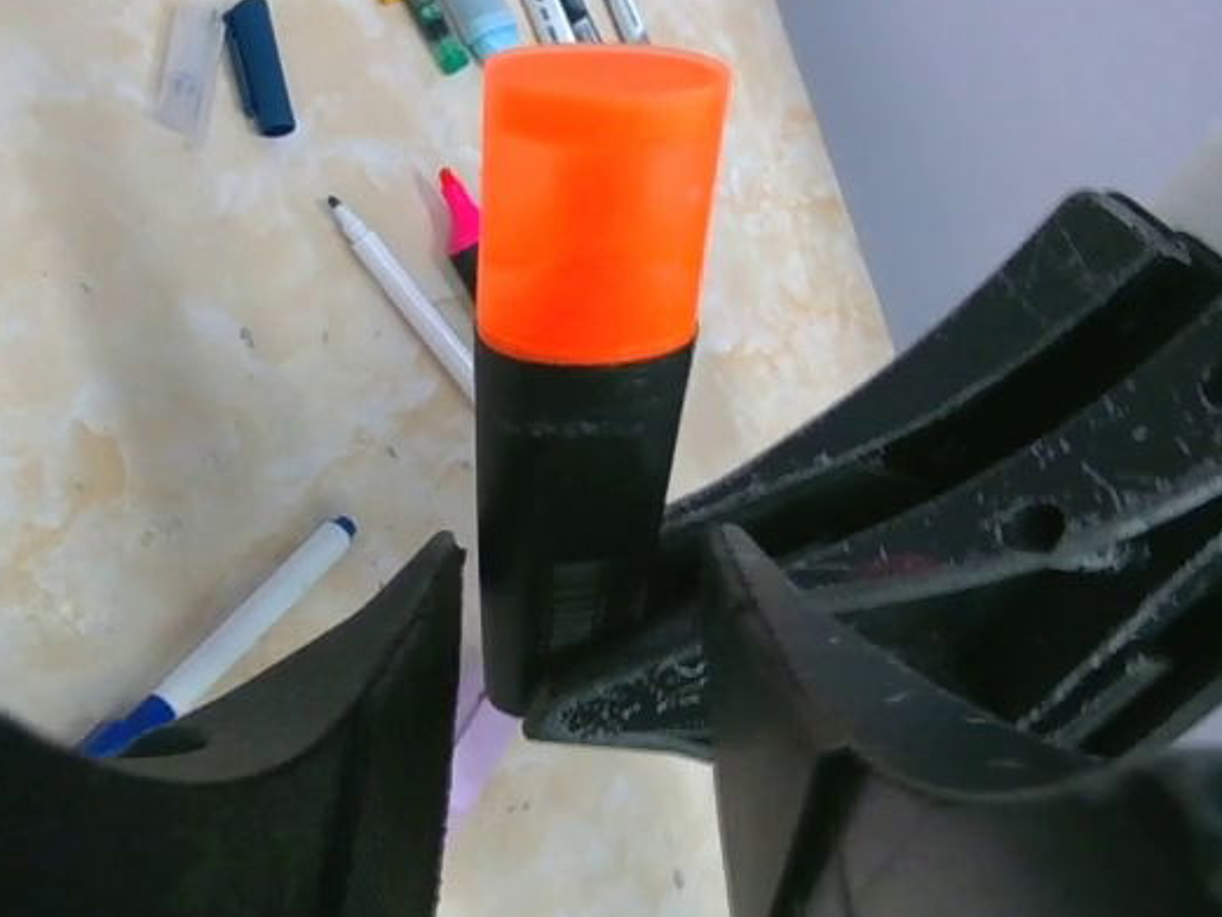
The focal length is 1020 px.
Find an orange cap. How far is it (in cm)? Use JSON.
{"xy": [603, 113], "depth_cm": 11.0}
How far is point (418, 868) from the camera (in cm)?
10.8
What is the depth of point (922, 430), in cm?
16.4
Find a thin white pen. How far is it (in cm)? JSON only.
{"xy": [362, 238], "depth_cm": 32.1}
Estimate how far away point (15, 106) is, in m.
0.261
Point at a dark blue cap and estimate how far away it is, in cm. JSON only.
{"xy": [252, 31], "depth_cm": 30.6}
